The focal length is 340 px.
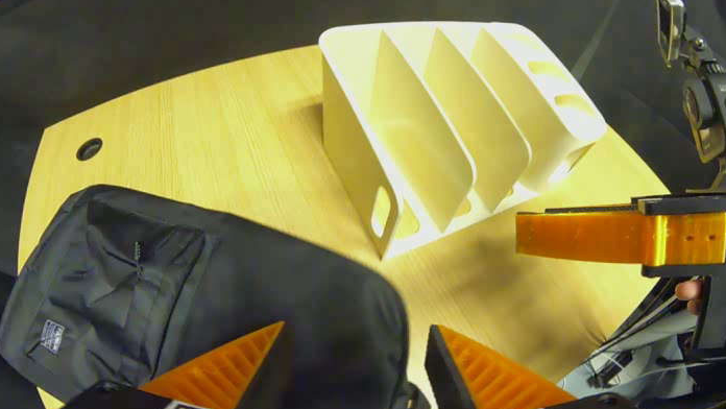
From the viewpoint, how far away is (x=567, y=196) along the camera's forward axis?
507mm

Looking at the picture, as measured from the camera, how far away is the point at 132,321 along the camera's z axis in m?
0.27

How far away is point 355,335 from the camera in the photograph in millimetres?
310

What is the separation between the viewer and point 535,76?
42.5cm

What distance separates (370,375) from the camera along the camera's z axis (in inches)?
11.16

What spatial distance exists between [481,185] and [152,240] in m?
0.44

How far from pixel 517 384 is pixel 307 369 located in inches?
9.58

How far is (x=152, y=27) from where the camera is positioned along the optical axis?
41.9 centimetres

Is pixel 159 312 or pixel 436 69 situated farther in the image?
pixel 436 69

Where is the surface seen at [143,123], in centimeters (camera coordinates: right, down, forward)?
(-40.6, -17.2, 50.7)

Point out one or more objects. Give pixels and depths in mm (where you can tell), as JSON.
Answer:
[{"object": "white bookshelf", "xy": [456, 125]}, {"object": "black schoolbag", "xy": [195, 315], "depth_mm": 300}, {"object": "wooden table", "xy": [238, 125], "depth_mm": 516}]

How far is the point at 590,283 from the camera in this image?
1.355 feet

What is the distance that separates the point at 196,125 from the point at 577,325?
0.70 m

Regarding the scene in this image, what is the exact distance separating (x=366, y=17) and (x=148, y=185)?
563 millimetres

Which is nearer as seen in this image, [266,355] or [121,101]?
[266,355]

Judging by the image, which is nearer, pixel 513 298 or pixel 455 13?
pixel 513 298

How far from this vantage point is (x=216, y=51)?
21.41 inches

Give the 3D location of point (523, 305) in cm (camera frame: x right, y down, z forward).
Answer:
(21.1, 14.9, 38.6)
